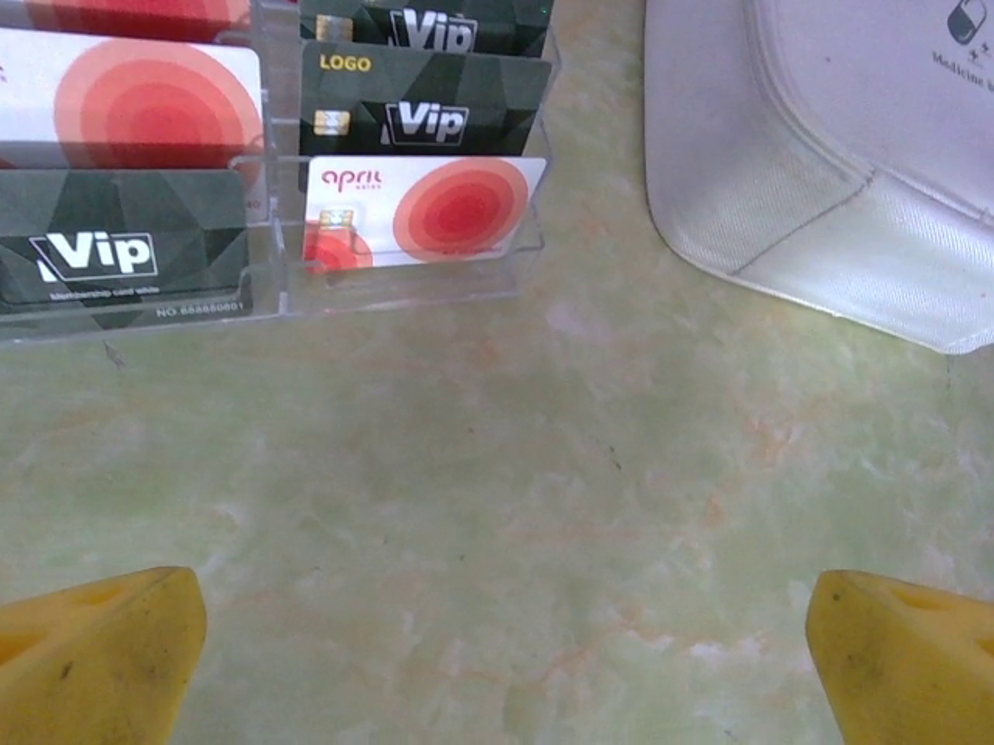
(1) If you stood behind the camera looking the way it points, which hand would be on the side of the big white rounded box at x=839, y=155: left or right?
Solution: Right.
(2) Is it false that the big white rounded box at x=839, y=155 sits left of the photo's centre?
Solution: Yes.
